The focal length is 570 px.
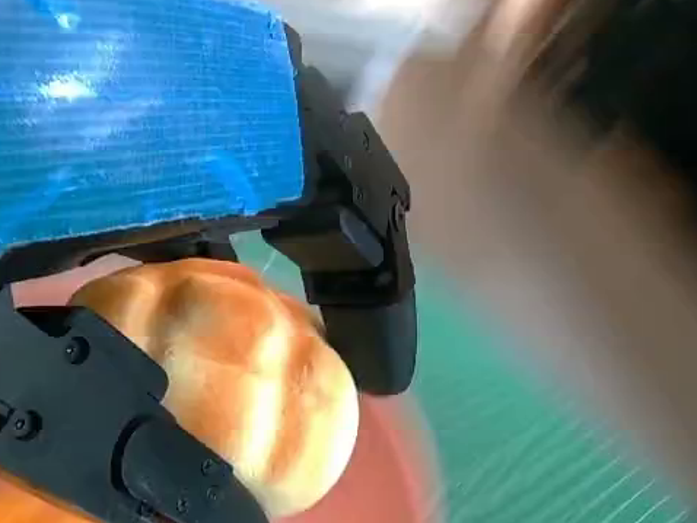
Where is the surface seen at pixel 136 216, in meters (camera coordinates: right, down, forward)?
(-0.025, -0.005, 0.065)

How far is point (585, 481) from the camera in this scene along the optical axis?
0.352 metres

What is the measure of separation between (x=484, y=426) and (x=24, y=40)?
0.364 metres

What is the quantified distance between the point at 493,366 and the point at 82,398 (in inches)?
15.17

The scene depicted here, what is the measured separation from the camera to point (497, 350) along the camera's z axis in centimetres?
45.0

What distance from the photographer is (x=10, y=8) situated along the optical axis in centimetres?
5.4

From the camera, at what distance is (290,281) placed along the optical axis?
43.7 centimetres

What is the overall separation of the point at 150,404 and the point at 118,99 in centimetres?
4.8

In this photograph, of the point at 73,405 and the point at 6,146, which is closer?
the point at 6,146

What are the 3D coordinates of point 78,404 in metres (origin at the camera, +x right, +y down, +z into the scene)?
(-0.038, 0.020, 0.077)

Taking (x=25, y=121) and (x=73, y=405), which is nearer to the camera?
(x=25, y=121)

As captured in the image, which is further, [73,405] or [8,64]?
[73,405]

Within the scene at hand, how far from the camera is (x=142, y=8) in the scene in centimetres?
6.5

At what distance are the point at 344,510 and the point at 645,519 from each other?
0.210 meters

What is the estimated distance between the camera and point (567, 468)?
358mm

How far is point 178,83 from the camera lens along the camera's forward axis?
0.226ft

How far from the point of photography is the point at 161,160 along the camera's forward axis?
0.067 meters

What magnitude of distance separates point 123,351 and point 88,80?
0.043m

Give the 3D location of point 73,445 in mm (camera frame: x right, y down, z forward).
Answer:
(-39, 26, 76)

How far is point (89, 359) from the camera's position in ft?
0.261
